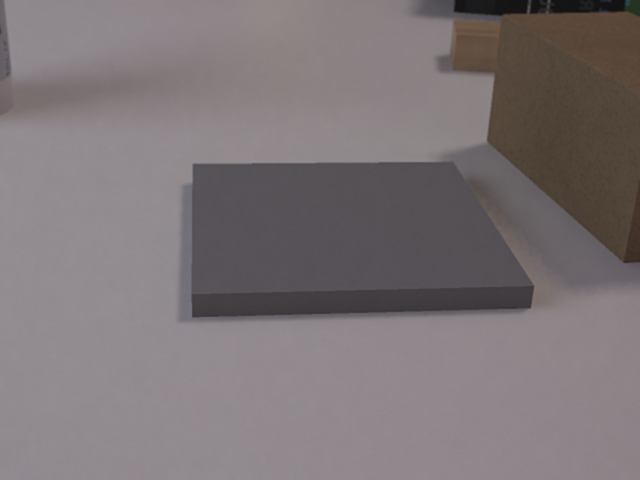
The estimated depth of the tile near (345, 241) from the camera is 30.8 centimetres.
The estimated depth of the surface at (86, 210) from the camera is 34.0 centimetres.
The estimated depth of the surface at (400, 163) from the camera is 37.1 centimetres.
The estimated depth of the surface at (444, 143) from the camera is 41.6 centimetres.
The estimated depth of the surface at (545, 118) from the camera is 36.4 centimetres.
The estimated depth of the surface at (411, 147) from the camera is 41.0 centimetres.
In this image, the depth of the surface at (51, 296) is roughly 28.5 centimetres.
